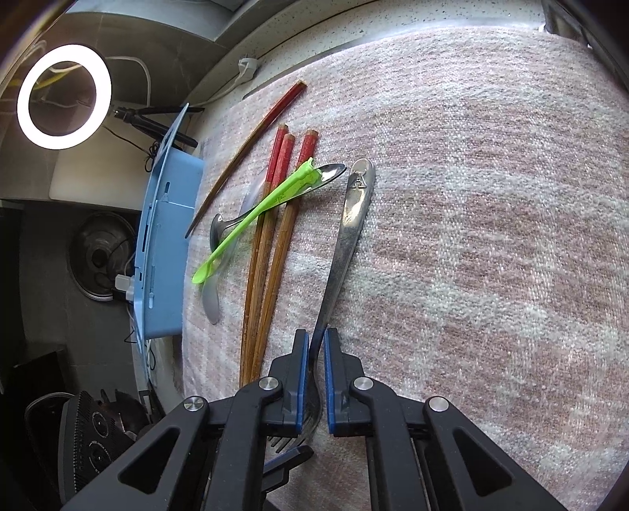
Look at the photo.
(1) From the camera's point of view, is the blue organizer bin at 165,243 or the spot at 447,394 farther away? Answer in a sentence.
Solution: Of the pair the spot at 447,394 and the blue organizer bin at 165,243, the one farther out is the blue organizer bin at 165,243.
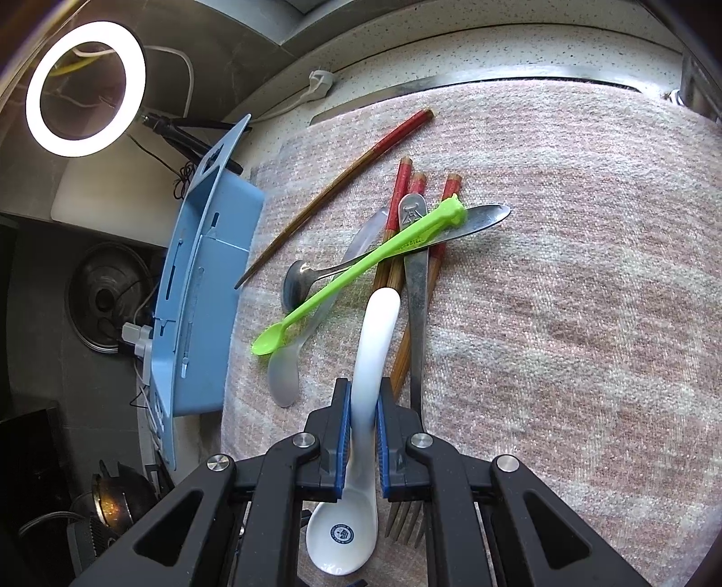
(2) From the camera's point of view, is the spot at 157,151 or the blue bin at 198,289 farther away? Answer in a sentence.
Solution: Of the pair the blue bin at 198,289 and the spot at 157,151, the one farther out is the spot at 157,151.
